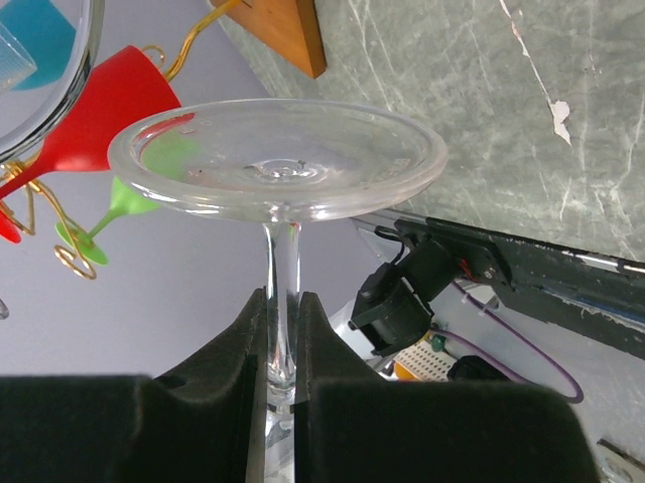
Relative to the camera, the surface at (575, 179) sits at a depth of 307 millimeters.
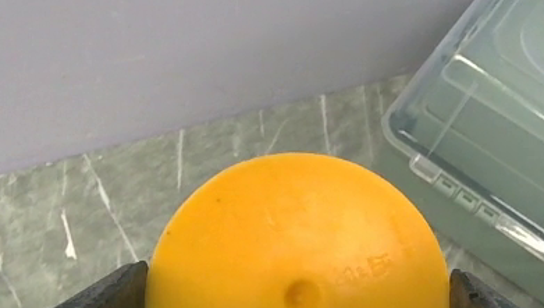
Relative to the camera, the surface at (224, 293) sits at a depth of 139 millimeters.
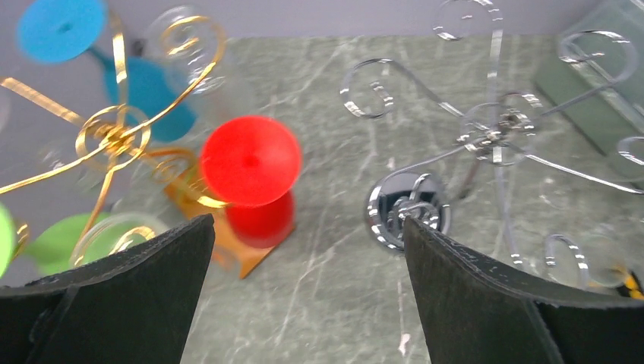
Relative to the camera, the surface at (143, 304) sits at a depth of 91 millimeters.
